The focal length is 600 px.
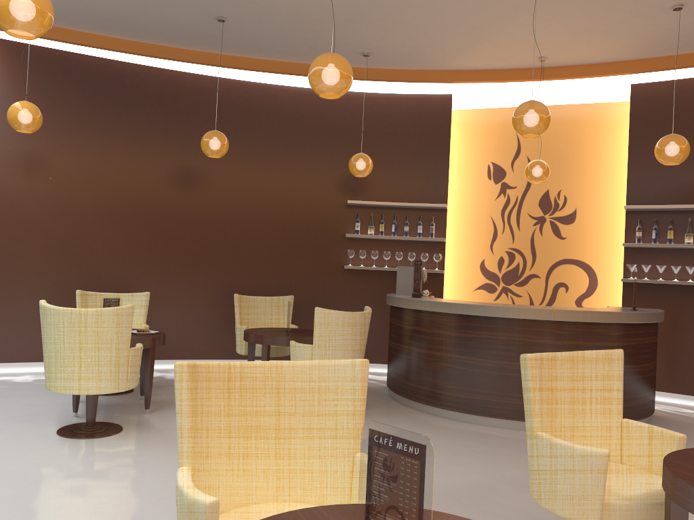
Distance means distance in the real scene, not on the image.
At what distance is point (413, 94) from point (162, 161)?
3.44m

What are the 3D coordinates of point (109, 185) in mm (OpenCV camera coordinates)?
(-2911, -910, 7366)

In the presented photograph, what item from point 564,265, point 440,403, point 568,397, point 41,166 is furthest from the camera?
point 564,265

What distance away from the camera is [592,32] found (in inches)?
251

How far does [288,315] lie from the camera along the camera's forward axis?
248 inches

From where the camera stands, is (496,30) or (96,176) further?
(96,176)

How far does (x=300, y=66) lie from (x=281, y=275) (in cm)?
274

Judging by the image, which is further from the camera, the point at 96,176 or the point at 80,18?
the point at 96,176

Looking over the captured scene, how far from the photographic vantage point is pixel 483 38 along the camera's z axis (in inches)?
263

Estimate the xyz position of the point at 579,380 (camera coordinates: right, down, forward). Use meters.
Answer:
(1.19, 0.62, 3.08)

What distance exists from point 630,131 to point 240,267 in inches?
204

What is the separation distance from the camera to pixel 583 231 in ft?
26.9

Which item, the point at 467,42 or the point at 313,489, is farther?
the point at 467,42

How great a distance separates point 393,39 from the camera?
22.4 feet

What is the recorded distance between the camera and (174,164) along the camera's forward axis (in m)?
7.68

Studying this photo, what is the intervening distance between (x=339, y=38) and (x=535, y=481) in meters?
5.57

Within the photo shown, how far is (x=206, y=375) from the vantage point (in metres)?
2.15

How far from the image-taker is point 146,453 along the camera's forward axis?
420 centimetres

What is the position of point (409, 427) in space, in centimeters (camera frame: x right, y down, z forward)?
(54, 147, 527)

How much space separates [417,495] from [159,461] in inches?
128

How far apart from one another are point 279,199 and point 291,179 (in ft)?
1.02

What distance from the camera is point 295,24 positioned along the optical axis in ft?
21.5

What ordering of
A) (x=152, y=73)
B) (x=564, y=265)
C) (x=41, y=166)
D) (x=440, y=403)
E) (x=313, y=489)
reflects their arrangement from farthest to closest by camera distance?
(x=564, y=265), (x=152, y=73), (x=41, y=166), (x=440, y=403), (x=313, y=489)
